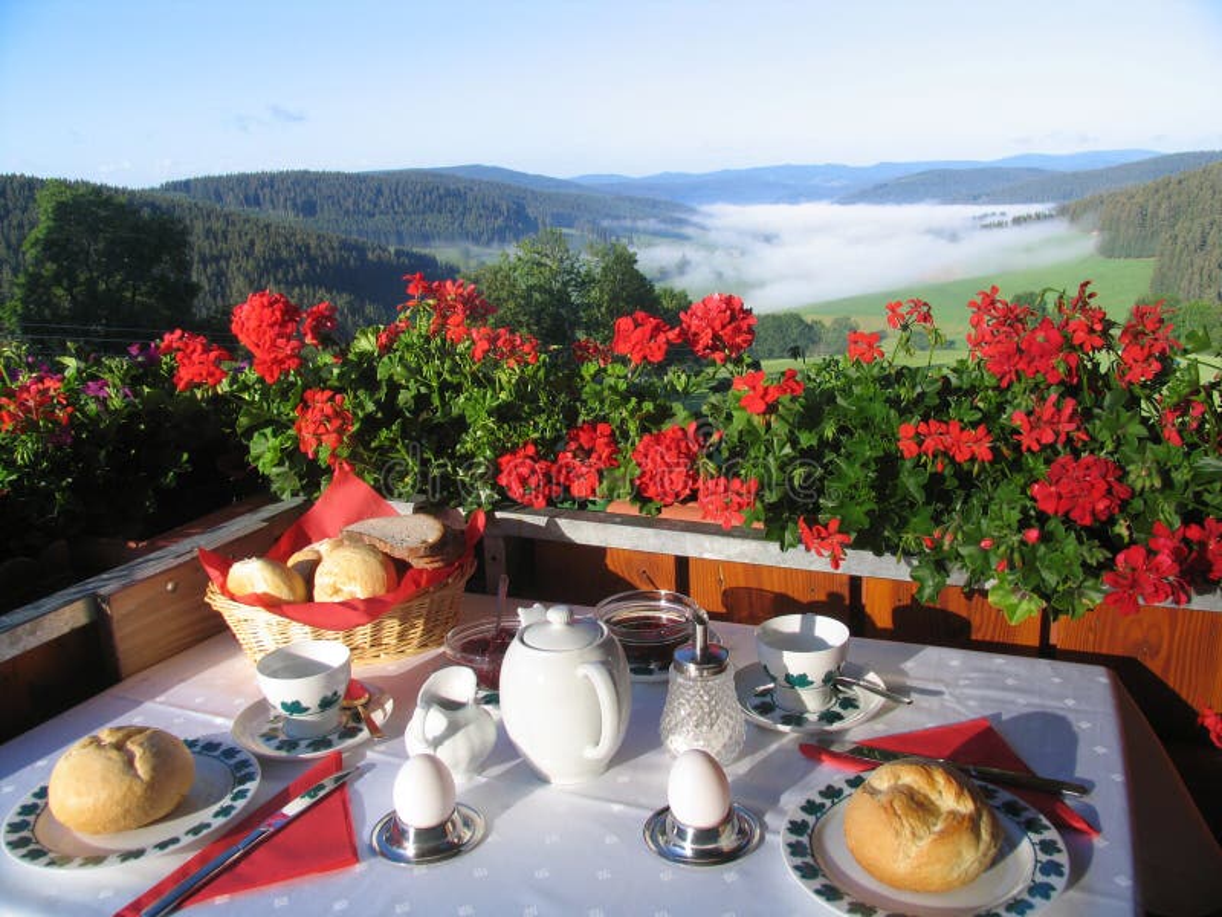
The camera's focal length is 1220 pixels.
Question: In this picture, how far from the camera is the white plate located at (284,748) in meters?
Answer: 1.000m

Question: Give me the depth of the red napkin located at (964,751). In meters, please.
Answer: 0.981m

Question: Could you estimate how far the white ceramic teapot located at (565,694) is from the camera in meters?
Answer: 0.899m

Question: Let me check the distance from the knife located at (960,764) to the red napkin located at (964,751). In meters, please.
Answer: 0.038m

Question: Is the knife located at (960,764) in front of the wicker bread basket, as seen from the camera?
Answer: Yes

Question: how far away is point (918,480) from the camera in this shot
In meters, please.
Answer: 1.233m

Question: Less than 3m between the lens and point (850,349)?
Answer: Yes

